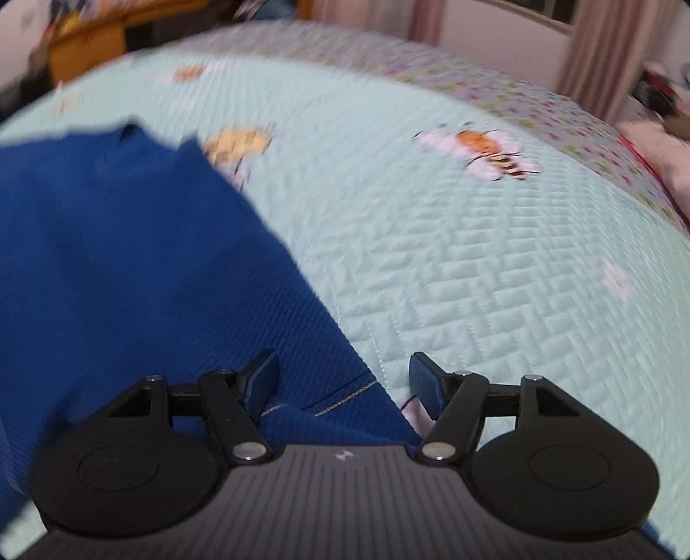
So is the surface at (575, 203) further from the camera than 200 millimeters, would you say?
yes
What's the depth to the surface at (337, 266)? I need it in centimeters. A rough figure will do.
24 centimeters, roughly.
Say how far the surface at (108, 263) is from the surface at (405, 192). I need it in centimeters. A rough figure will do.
roughly 28 centimeters
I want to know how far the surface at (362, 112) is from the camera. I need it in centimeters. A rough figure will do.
Somewhere near 45 centimeters.
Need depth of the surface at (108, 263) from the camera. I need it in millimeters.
That's 205 millimeters.
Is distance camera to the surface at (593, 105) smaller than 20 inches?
no
